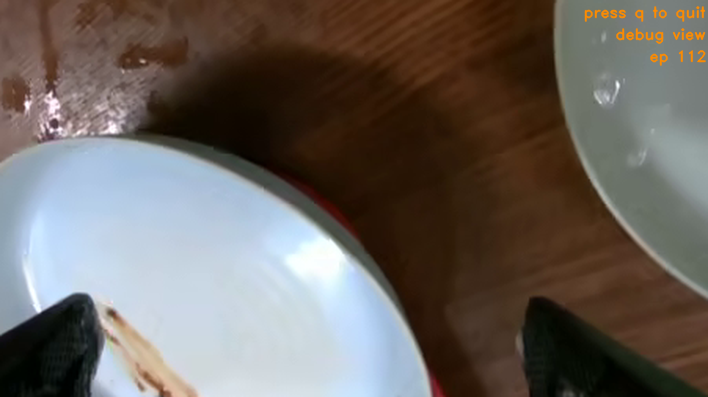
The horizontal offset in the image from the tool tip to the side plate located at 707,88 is 11.2 cm right.
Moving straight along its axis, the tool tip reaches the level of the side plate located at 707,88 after 6.3 cm.
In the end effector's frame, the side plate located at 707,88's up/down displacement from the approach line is 2.3 cm up.
